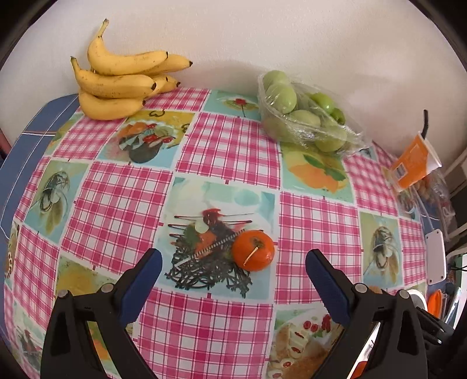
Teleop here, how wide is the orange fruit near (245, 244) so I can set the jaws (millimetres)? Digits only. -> 37
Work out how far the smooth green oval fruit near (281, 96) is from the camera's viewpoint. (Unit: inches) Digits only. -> 7.6
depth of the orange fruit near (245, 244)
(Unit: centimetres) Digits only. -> 14.3
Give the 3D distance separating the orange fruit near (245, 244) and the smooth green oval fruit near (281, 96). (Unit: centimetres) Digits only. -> 18.2
